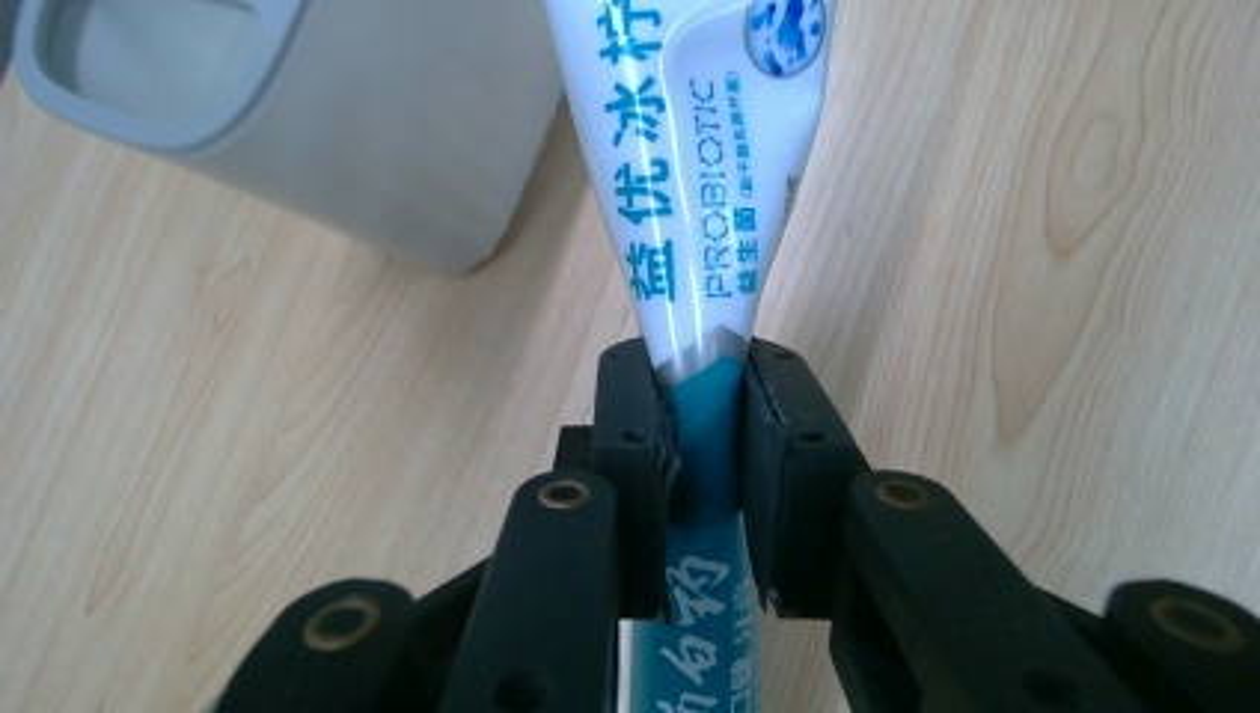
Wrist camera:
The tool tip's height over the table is 9.2 cm.
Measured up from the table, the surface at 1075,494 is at 0.0 cm.
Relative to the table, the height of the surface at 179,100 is 8.7 cm.
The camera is 20.4 cm above the table.
